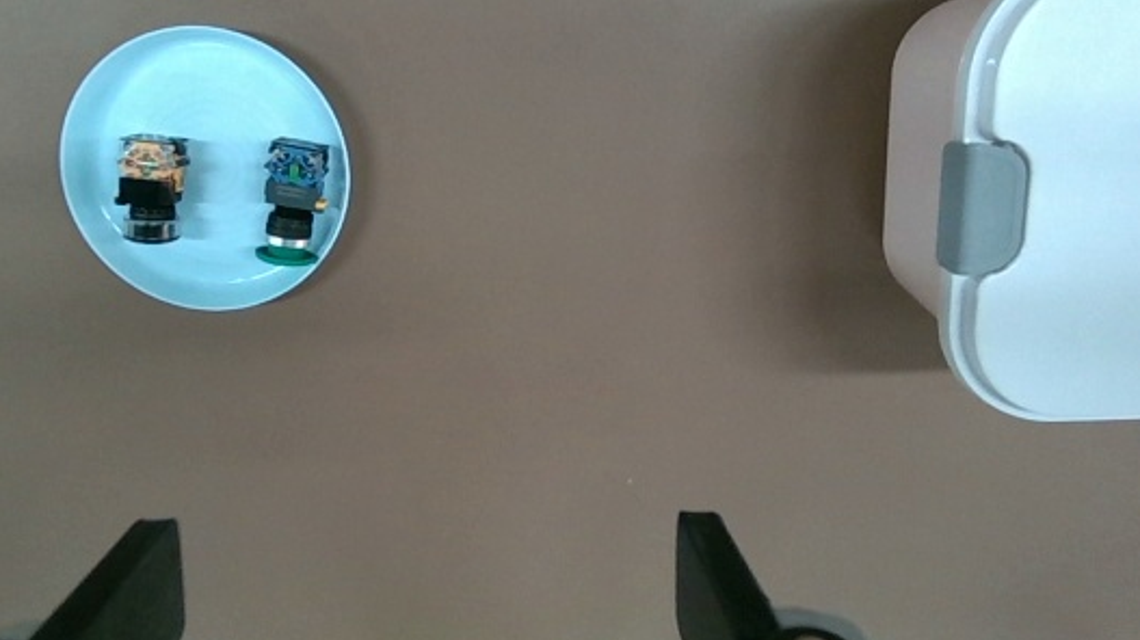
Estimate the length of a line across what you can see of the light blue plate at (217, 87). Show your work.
Real span ≈ 18.3 cm
Opposite edges: (205, 27), (205, 308)
Apparent span = 308 − 27 = 281 px
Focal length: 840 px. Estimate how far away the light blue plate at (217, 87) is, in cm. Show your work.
Depth = focal length × real span ÷ apparent span = 840 × 18.3 ÷ 281 = 54.7 cm
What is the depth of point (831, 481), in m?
0.60
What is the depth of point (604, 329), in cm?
57.3
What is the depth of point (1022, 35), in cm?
37.5
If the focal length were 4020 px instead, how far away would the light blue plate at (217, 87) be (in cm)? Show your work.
Depth = focal length × real span ÷ apparent span = 4020 × 18.3 ÷ 281 = 261.8 cm
